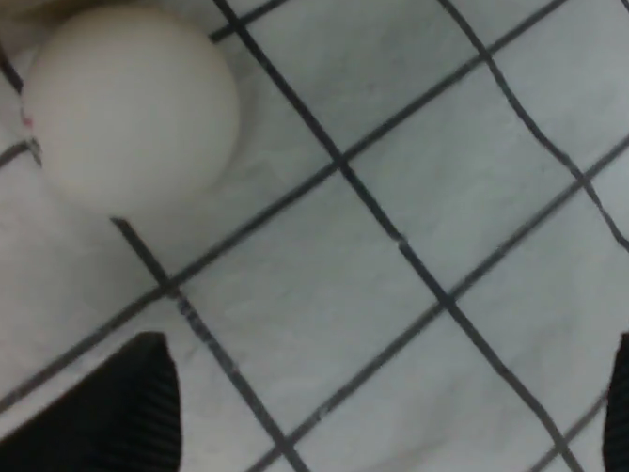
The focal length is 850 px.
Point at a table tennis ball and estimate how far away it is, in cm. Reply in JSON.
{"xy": [131, 88], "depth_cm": 15.8}
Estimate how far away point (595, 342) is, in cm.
20.3
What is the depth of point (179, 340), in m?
0.17
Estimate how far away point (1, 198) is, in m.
0.17
